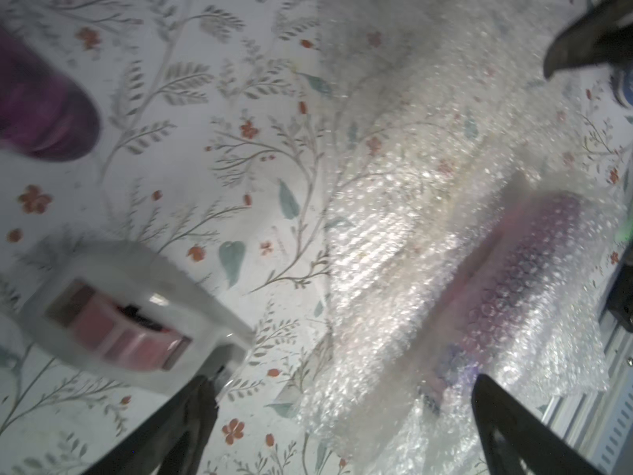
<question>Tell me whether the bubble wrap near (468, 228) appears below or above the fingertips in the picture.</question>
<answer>Above</answer>
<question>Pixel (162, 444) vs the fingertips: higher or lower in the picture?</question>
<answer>Lower</answer>
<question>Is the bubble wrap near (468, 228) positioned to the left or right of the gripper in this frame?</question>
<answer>Right</answer>
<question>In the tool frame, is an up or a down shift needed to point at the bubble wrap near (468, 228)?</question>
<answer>Down</answer>
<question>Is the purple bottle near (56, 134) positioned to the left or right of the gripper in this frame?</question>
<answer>Left</answer>
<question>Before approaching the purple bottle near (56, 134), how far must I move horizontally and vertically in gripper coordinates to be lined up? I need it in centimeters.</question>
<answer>Left: 17.0 cm; up: 6.8 cm</answer>
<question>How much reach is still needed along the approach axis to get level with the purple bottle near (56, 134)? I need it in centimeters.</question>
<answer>10.6 cm</answer>
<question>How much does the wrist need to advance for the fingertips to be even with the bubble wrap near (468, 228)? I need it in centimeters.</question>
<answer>17.6 cm</answer>
